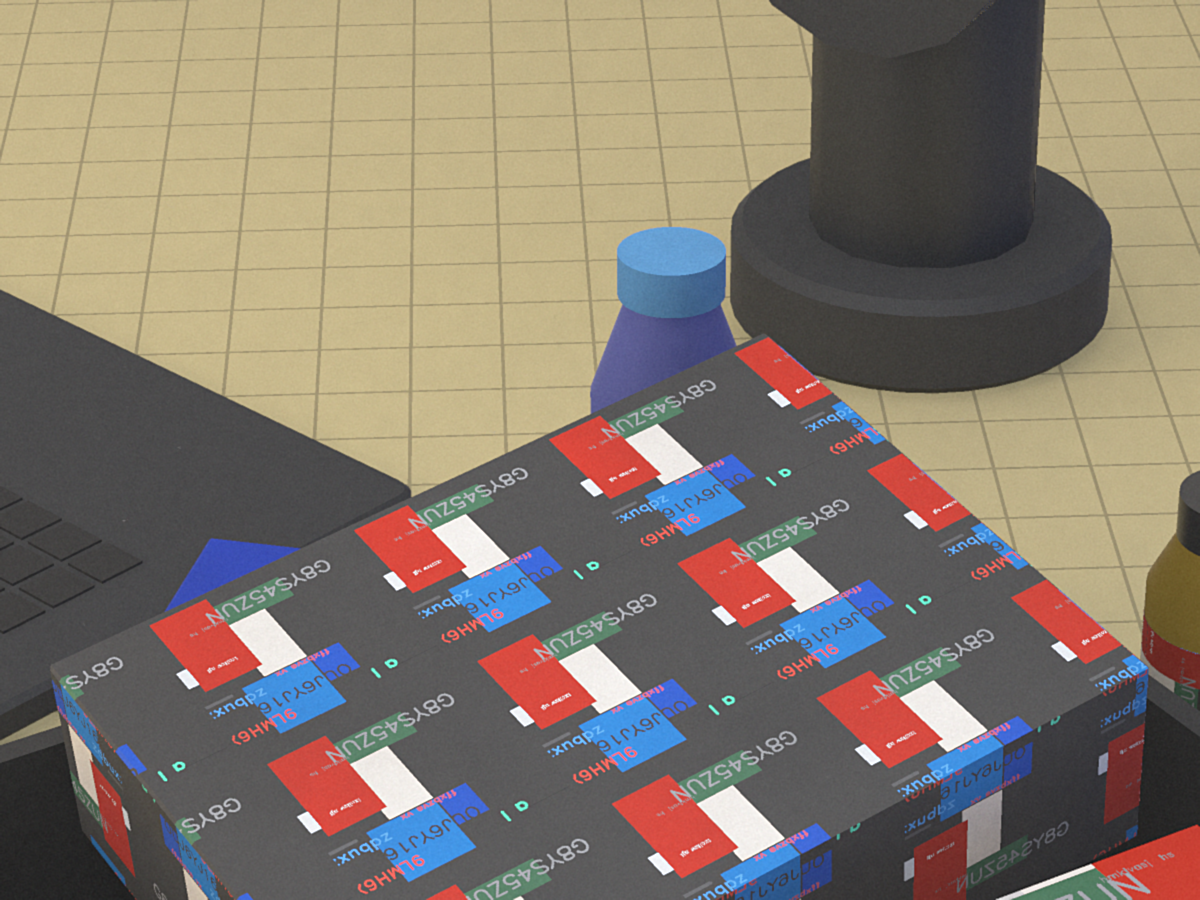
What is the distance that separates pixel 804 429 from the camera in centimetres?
94.1

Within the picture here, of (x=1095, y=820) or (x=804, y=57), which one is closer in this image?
(x=1095, y=820)

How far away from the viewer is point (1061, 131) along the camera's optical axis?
1.419 meters

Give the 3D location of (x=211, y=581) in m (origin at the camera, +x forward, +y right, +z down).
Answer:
(1.045, -0.110, 0.037)

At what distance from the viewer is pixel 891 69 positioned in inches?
47.61

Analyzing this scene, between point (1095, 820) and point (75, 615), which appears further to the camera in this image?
point (75, 615)

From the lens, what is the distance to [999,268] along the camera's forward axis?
1.241m

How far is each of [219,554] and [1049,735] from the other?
0.959ft

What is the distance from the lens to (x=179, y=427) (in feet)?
3.932

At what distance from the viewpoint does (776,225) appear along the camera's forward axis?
1271mm

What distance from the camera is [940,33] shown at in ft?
3.854

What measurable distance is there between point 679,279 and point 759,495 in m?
0.100

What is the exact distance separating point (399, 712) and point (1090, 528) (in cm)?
35.5

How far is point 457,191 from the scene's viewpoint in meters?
1.378

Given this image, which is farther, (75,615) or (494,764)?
(75,615)

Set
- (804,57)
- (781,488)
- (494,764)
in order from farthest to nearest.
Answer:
(804,57) > (781,488) > (494,764)

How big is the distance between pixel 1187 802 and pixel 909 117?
1.128 feet

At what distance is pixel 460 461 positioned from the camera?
1202 millimetres

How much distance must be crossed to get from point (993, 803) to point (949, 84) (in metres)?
0.400

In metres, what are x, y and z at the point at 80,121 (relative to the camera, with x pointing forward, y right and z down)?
(1.436, -0.201, -0.127)

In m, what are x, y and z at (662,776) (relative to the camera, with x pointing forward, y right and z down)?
(0.851, 0.014, 0.075)

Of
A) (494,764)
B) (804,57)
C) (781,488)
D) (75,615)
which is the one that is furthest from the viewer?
(804,57)

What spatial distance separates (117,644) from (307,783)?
0.226 ft
